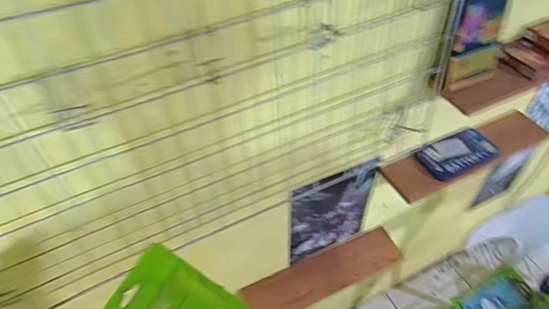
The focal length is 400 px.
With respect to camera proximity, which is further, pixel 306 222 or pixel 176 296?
pixel 306 222

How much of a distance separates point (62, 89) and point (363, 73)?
394 mm

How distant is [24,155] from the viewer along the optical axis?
436 mm

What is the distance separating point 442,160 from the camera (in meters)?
0.810

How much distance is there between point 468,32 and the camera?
23.52 inches

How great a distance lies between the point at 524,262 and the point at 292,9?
5.205ft

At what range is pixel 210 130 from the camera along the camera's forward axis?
540 mm

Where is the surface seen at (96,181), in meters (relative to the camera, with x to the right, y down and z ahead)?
(-0.227, 0.034, 0.504)

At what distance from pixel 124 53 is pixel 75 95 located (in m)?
0.064

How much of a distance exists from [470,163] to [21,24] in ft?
2.596

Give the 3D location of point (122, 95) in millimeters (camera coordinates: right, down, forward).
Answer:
(-166, -65, 432)

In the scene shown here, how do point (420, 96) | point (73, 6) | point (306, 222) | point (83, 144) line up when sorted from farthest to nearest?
point (306, 222)
point (420, 96)
point (83, 144)
point (73, 6)

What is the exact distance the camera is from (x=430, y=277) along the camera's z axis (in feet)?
4.936

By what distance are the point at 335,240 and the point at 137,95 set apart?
2.138ft

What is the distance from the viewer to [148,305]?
1.305 ft

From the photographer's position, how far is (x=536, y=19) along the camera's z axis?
69.0 centimetres

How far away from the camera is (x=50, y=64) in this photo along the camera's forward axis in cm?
37.4

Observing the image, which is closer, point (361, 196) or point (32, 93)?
point (32, 93)

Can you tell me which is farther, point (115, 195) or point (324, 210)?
point (324, 210)

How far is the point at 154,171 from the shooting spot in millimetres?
538

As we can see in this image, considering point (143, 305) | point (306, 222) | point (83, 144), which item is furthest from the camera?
point (306, 222)

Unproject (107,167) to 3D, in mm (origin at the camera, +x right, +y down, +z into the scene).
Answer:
(-210, 16, 497)

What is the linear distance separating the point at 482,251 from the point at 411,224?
2.162 feet
